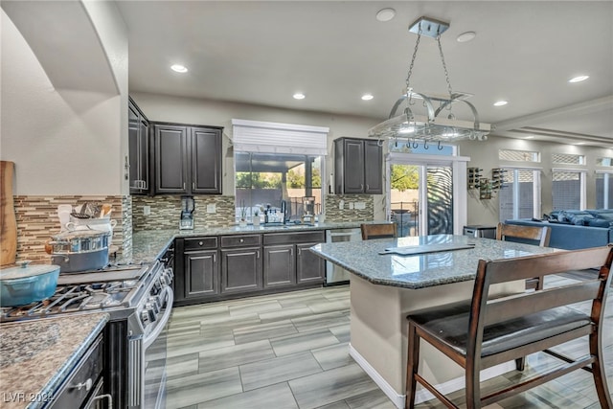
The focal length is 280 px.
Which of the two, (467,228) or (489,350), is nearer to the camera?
(489,350)

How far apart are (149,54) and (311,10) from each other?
173cm

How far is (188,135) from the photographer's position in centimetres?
367

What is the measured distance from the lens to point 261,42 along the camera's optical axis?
8.66 ft

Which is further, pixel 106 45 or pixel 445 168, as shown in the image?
pixel 445 168

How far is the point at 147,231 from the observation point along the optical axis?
372 cm

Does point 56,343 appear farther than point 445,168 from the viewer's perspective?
No

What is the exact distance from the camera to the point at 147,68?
10.1ft

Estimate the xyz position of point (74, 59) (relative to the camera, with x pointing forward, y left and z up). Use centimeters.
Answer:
(189, 159, 99)

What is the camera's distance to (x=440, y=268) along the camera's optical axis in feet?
5.16

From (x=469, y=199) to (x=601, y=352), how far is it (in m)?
5.13

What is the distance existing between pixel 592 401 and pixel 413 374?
122cm

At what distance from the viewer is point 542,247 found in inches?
85.4

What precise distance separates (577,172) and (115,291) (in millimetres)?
10895

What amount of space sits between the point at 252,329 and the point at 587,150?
10492 mm

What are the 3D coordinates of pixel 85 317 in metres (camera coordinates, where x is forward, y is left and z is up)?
(1.06, 0.85, -0.43)

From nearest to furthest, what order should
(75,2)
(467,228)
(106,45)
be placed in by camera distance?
(75,2), (106,45), (467,228)

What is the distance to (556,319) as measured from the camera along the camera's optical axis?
1.56 m

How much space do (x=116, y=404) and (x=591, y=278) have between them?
6387 millimetres

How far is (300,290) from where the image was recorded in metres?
3.94

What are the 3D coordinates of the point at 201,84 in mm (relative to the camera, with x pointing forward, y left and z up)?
(3549, 1346, 1536)

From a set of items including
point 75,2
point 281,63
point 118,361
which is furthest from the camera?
point 281,63

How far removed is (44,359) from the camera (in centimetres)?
78
